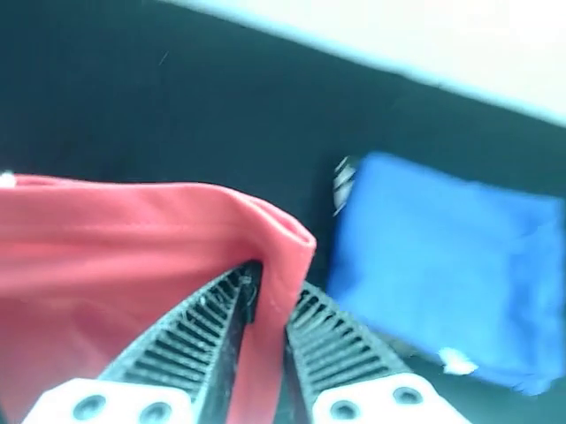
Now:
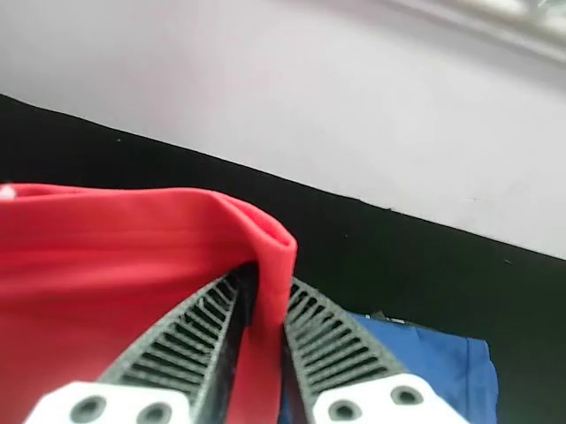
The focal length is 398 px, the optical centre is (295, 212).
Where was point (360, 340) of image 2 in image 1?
on the gripper
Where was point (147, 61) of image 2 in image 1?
out of view
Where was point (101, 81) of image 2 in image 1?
out of view
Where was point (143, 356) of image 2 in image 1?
on the gripper
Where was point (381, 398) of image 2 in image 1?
on the gripper
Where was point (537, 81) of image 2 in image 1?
out of view
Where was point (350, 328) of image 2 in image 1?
on the gripper
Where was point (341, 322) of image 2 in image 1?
on the gripper
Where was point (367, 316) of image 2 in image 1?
hidden
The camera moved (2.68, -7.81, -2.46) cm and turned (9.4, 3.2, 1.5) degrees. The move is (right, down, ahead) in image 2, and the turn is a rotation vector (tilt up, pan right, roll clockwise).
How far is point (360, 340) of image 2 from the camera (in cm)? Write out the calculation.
In image 1: it moves with the camera, so can't triangulate
Estimated depth ~ 9.7 cm
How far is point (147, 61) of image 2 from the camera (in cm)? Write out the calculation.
In image 1: out of view, so can't triangulate
Estimated depth ~ 40.3 cm
